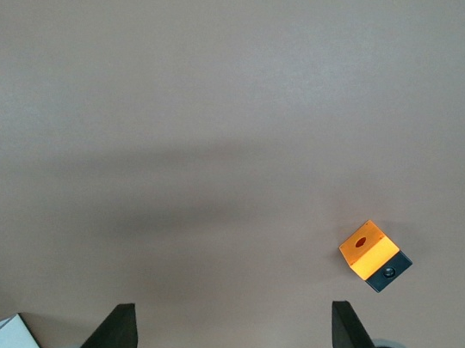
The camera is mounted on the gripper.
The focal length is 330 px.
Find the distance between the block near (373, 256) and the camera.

About 19.5 in from the camera.

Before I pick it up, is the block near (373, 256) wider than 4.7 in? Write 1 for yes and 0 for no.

0

